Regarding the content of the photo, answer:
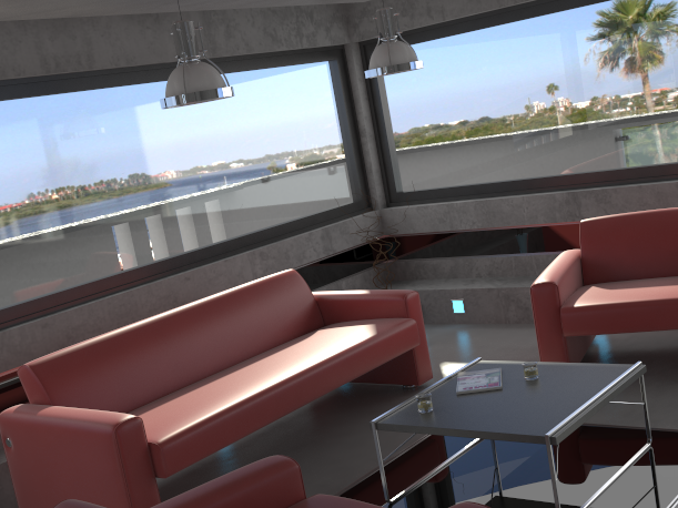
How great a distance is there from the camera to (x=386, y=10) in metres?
6.43

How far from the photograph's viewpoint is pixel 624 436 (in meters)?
5.11

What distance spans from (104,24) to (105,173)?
100 centimetres

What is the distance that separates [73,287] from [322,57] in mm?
3254

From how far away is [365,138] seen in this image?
8.85 meters

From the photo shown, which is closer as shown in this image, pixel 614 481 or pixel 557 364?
pixel 614 481

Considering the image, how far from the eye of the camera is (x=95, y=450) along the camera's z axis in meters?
4.70

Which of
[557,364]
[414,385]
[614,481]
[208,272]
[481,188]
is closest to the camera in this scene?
[614,481]

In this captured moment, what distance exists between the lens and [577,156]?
25.7ft

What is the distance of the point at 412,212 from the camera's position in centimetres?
871

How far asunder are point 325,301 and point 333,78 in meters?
2.67

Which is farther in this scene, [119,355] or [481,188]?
[481,188]

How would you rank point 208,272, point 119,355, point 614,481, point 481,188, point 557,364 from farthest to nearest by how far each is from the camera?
point 481,188
point 208,272
point 119,355
point 557,364
point 614,481

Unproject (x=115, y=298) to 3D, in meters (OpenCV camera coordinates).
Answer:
(-1.50, 0.30, 6.63)

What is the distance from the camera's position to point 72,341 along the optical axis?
20.8 feet

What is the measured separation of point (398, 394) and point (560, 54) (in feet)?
10.1

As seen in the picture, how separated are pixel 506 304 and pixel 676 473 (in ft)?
11.1

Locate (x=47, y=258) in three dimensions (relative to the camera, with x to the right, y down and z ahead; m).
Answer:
(-1.90, 0.03, 6.40)

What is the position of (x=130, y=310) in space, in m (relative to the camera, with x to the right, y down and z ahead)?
(-1.43, 0.38, 6.71)

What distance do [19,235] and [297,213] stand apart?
8.73 ft

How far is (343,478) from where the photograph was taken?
5.22 m

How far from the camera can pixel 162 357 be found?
5.80 meters

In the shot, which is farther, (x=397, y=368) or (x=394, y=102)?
(x=394, y=102)
